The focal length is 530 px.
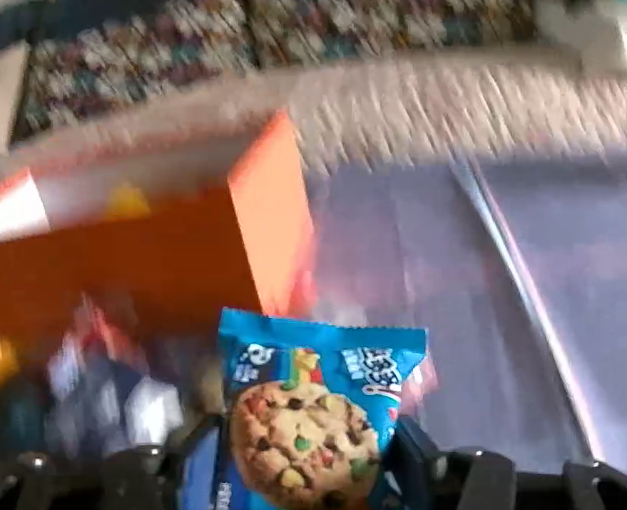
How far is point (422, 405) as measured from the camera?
0.853 feet

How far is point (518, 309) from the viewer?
31.3 cm

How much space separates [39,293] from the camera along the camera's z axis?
0.346 metres

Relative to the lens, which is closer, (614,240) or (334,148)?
(614,240)

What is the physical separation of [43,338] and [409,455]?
349 millimetres

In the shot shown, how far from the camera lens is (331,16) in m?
1.308

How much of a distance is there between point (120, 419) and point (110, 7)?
61.37 inches

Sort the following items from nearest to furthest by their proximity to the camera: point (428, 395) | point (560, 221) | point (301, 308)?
1. point (428, 395)
2. point (301, 308)
3. point (560, 221)

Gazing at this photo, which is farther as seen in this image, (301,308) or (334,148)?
(334,148)

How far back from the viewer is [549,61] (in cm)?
97.6

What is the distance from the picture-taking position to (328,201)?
0.510m

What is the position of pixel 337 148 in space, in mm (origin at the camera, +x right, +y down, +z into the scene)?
(41, -182, 898)

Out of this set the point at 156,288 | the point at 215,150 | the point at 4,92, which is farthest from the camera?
the point at 4,92

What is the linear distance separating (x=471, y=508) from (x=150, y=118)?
1.171 m

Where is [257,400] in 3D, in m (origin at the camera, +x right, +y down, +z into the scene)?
(-0.014, 0.035, 0.126)

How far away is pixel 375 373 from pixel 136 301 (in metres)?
0.241

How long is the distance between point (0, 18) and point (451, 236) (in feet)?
6.332

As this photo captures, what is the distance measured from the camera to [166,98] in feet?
4.186

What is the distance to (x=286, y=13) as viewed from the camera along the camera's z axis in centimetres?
132.9

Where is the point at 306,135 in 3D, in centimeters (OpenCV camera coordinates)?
(-1.2, -20.6, 90.4)

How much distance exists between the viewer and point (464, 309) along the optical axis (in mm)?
324

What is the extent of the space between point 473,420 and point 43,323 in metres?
0.306

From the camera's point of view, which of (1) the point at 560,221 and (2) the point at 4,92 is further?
(2) the point at 4,92
